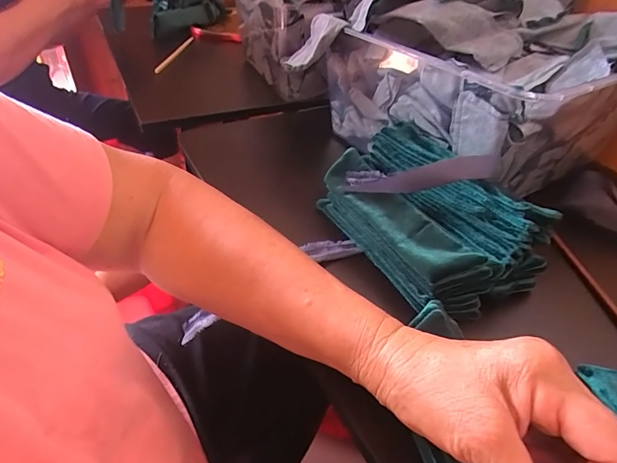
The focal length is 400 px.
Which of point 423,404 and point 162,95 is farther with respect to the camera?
point 162,95

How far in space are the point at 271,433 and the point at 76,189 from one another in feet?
1.40

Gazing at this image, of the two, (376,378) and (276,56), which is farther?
(276,56)

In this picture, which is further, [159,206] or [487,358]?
[159,206]

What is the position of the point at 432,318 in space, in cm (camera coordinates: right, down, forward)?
(8.5, 6.0, 27.9)

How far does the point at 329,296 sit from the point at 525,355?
0.11m

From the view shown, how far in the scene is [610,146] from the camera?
57.6 centimetres

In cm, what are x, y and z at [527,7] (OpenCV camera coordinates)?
(25.1, -25.7, 46.9)

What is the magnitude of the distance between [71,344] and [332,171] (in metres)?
0.29

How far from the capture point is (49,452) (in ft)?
0.54

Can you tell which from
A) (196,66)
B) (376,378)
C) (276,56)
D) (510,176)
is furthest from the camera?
(196,66)

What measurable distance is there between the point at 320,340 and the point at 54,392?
14.3 cm

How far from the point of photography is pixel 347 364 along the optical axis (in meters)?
0.24

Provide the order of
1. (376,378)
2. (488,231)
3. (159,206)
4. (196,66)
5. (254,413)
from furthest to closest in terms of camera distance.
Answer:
(196,66) → (254,413) → (488,231) → (159,206) → (376,378)

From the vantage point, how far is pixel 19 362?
0.556 ft

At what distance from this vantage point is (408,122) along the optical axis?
0.44 meters

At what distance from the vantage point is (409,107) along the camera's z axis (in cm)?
43.1

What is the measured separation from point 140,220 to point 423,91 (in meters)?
0.30

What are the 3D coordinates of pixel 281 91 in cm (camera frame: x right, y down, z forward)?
(-4.4, -22.9, 65.1)

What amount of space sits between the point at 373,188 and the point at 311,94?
12.52 inches

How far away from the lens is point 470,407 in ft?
0.63

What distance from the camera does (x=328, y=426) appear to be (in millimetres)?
927

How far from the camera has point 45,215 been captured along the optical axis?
0.756 feet
